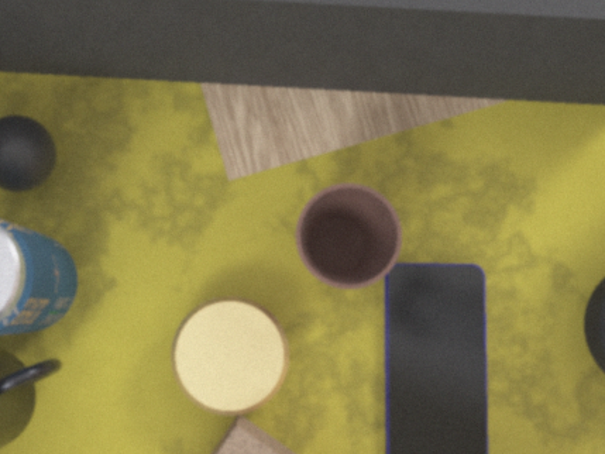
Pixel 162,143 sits sixty centimetres from the camera.
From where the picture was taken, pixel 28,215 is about fifty-nine centimetres away.
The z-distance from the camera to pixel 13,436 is fifty-five centimetres.
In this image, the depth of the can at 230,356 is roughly fifty-six centimetres.
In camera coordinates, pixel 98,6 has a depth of forty-six centimetres.
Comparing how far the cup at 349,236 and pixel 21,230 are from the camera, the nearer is pixel 21,230.
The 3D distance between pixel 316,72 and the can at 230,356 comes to twenty-one centimetres.
